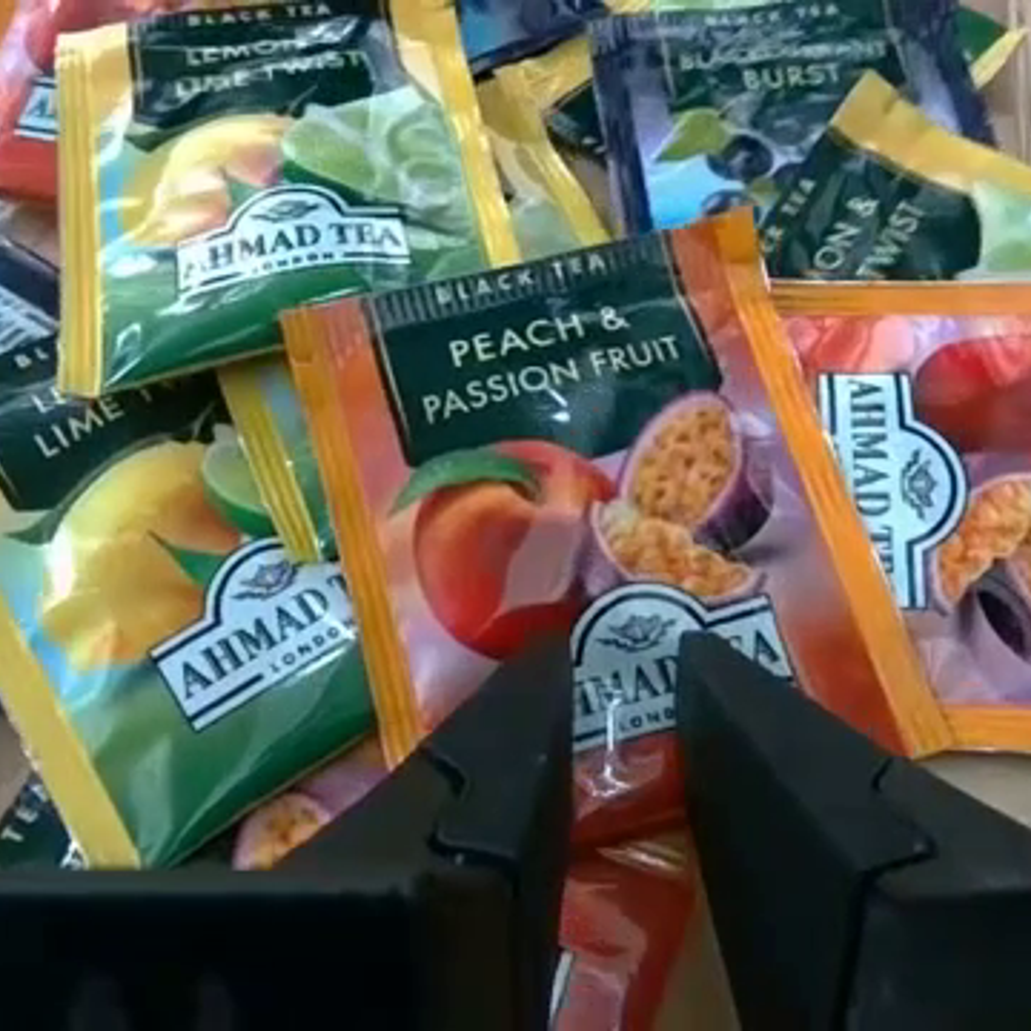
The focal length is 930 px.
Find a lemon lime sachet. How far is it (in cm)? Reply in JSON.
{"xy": [276, 170], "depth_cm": 12.7}
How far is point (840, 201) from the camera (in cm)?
13.0
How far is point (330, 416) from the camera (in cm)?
11.2
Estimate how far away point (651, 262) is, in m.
0.121
